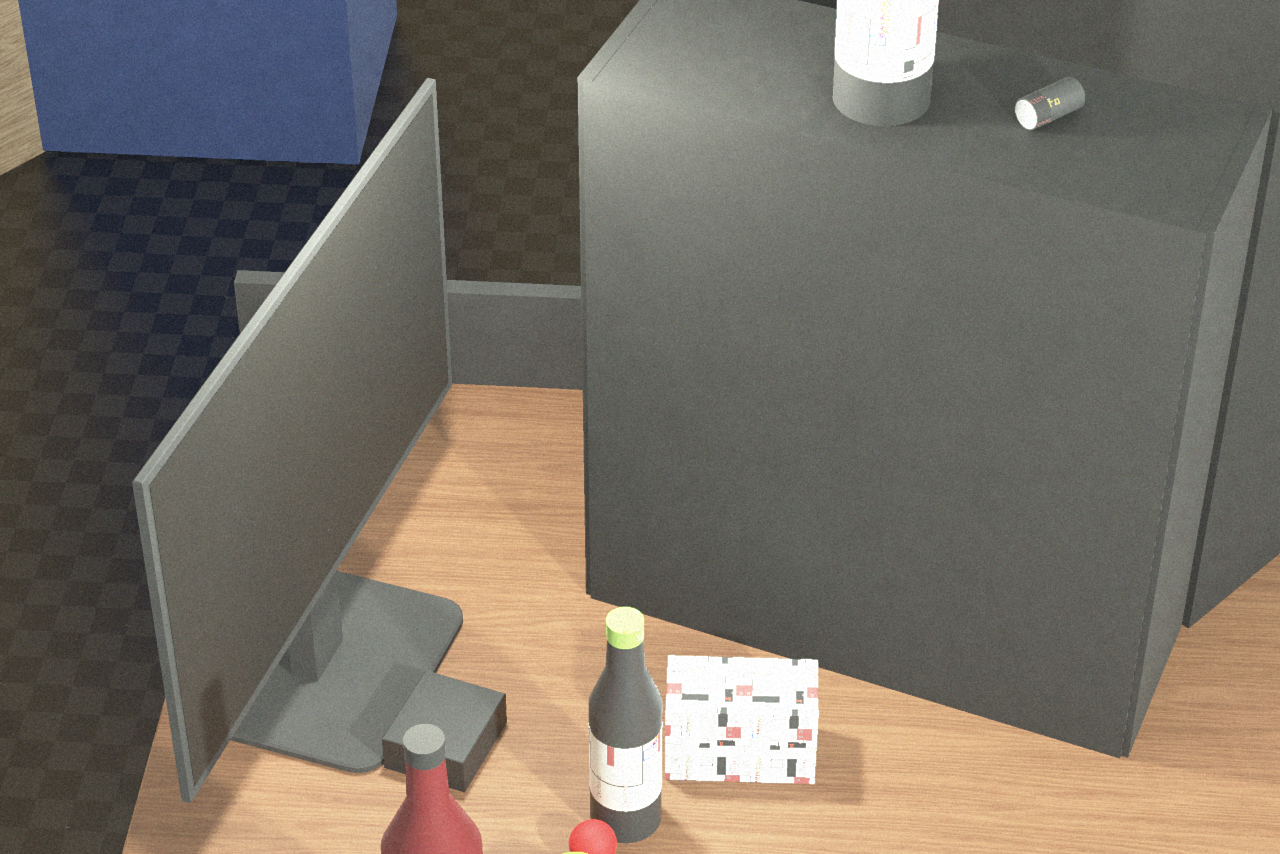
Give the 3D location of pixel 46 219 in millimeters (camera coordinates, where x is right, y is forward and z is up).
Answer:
(-933, 4452, 326)

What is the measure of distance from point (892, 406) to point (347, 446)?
18.40 inches

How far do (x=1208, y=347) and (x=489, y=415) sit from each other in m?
0.823

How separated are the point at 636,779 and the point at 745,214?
0.471 m

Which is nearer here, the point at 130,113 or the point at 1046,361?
the point at 1046,361

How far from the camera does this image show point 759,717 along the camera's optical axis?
2.363 m

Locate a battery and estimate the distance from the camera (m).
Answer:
[1049,103], 2.159 m

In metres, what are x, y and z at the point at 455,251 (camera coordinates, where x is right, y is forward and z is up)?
(-0.286, 4.389, 0.272)

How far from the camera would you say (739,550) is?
8.101 feet

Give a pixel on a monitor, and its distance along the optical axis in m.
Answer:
(307, 486), 2.335 m

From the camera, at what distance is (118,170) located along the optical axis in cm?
455.2

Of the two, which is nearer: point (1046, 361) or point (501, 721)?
point (1046, 361)

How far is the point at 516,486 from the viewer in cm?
270.2

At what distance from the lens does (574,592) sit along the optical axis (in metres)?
2.592

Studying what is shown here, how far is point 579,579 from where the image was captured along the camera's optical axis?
260.5cm

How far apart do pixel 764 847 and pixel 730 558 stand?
26.5cm

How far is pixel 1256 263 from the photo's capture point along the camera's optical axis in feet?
7.505

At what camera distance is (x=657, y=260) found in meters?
2.302

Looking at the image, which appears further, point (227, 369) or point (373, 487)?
point (373, 487)
